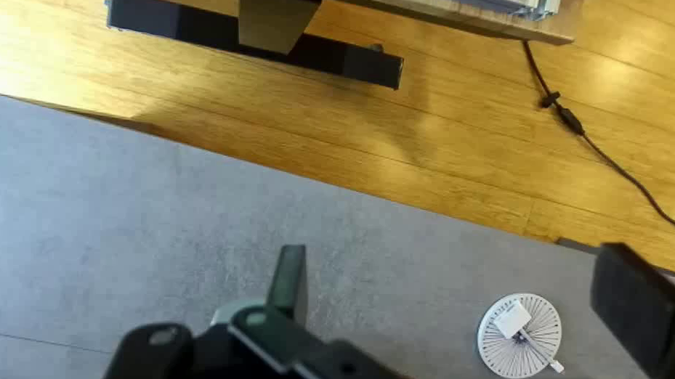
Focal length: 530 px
### The white disc @ (x=520, y=337) and the table @ (x=118, y=186): which of them is farther from the lens?
the white disc

### Determine whether point (x=454, y=202) or point (x=484, y=231) is closer to the camera.
point (x=484, y=231)

### Which is the more faraway one, point (x=301, y=106) or point (x=401, y=210)?
point (x=301, y=106)

